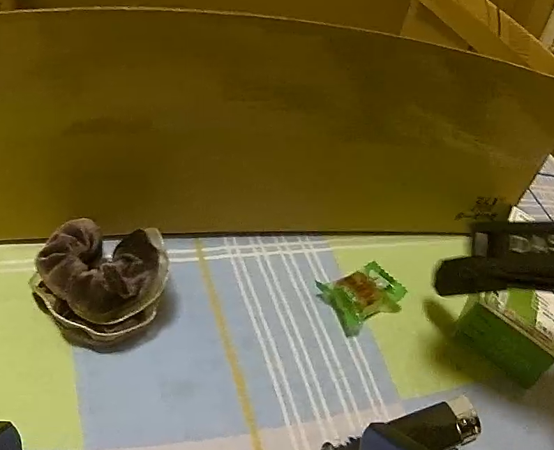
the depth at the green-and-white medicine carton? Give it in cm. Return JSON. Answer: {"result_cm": 25.1}
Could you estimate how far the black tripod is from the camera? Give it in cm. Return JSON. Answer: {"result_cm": null}
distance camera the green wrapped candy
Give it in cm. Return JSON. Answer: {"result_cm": 27.1}
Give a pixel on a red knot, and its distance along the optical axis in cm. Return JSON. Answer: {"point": null, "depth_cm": null}
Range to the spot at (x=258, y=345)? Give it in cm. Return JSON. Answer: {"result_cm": 24.4}
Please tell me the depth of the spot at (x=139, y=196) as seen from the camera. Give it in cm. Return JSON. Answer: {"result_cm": 25.4}
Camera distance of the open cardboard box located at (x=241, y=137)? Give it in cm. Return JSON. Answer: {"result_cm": 24.4}
